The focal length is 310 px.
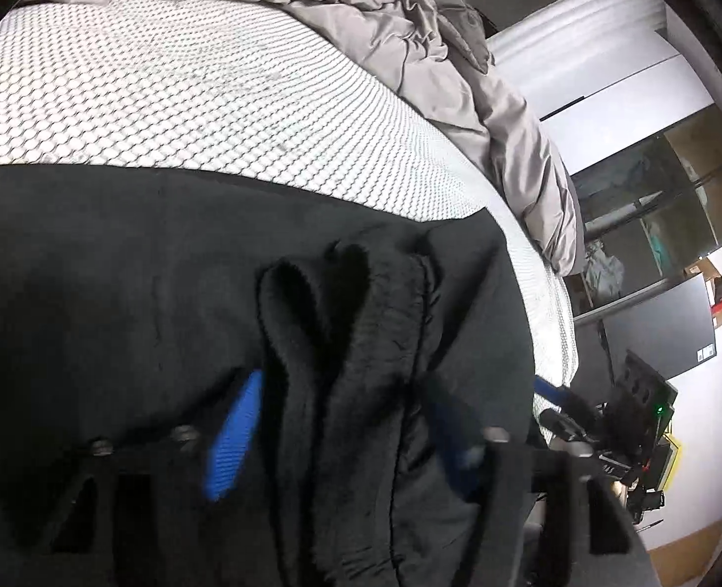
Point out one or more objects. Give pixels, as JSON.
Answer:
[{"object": "pants", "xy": [349, 359]}, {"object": "black monitor", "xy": [661, 330]}]

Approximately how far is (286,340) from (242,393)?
42 mm

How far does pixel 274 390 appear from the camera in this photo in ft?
0.43

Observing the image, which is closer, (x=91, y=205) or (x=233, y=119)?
(x=91, y=205)

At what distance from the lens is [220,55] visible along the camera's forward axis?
194 mm

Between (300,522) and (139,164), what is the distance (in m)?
0.19

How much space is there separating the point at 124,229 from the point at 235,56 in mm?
224

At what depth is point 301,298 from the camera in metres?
0.15

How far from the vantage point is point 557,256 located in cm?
75.7

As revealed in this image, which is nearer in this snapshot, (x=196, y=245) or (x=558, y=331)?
(x=196, y=245)

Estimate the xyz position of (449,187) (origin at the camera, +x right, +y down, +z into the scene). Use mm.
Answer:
(145, -174, 471)

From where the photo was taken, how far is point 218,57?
0.626ft

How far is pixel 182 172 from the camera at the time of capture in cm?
13.6

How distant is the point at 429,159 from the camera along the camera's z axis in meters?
0.46

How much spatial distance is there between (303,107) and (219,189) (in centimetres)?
16.1

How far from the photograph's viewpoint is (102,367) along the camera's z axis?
0.08m

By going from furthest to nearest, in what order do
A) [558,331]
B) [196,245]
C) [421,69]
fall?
[558,331] > [421,69] > [196,245]

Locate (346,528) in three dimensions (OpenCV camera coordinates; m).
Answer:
(-0.005, 0.106, 0.109)
